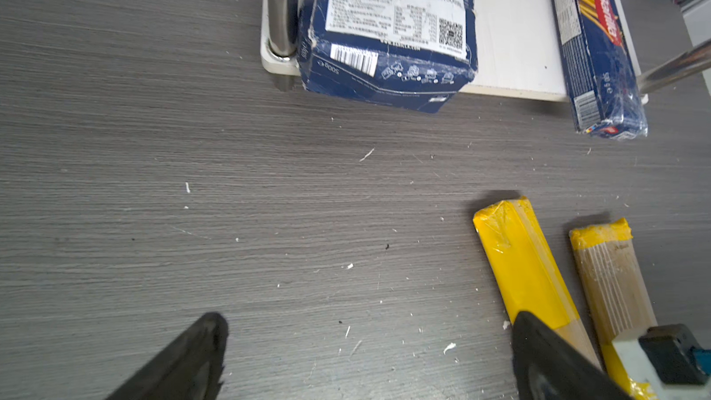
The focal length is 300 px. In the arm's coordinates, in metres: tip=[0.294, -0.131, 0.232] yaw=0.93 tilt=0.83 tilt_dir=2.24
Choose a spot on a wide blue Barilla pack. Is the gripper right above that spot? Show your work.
Wide blue Barilla pack: at (387, 10)
Going straight down, the gripper lands at: (304, 290)
Error right in the picture ≈ 0.042 m
Error up in the picture ≈ 0.200 m
Picture right, in the arm's axes = (cos(yaw), sin(yaw)) = (cos(0.93), sin(0.93)) = (0.598, 0.802)
Picture up, in the arm's axes = (-sin(yaw), cos(yaw)) = (-0.802, 0.598)
Move = error right × picture right + error up × picture up = 0.042 × (0.598, 0.802) + 0.200 × (-0.802, 0.598) = (-0.135, 0.153) m
Target = tip + move = (0.294, -0.131) + (-0.135, 0.153) = (0.159, 0.022) m
Distance to move = √((-0.135)² + 0.153²) = 0.204 m
Lined up (within 0.02 m)? 0.204 ≥ 0.02, so no
